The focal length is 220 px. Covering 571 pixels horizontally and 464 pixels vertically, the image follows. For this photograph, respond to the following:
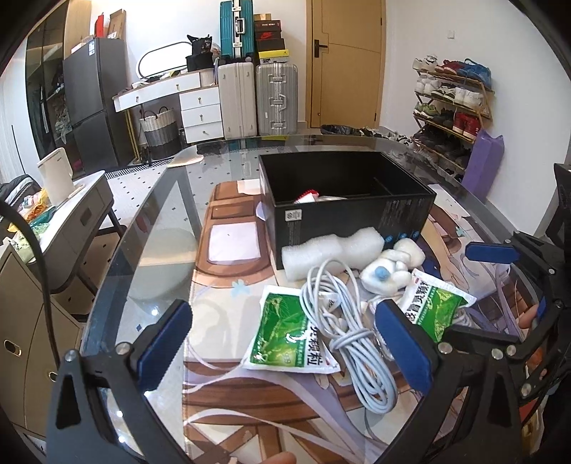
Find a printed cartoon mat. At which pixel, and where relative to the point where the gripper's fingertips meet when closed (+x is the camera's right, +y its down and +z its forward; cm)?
(228, 393), offset (-3.9, 7.6, -0.7)

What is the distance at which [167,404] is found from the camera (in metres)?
0.109

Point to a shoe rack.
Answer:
(453, 104)

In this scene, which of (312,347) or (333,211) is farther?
(333,211)

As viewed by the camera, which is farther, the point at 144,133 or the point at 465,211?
the point at 144,133

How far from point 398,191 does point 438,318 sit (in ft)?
0.580

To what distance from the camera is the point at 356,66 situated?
1.764 metres

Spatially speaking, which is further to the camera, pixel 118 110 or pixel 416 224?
pixel 118 110

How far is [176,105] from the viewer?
66.37 inches

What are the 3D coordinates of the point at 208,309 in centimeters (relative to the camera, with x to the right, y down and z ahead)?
(-6.6, 6.3, 17.7)

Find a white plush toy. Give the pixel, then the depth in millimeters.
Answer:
[392,266], 178 millimeters

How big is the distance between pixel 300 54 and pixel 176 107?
1348mm

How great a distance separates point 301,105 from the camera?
6.737ft

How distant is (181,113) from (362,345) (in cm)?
202.0

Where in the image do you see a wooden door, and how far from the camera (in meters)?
(346, 61), 1.719 meters

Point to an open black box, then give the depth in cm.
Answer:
[342, 211], 17.7 cm

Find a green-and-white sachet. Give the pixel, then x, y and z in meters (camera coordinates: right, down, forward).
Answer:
(285,337), at (0.001, 0.073, 0.148)

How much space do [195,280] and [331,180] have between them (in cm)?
21.4

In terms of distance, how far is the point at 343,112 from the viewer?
216.5 cm

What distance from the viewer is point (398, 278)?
167mm

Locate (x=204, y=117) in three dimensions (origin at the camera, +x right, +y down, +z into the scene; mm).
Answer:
(-671, -1015, 1568)

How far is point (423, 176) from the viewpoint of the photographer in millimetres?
404

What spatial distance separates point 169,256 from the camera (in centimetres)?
23.1
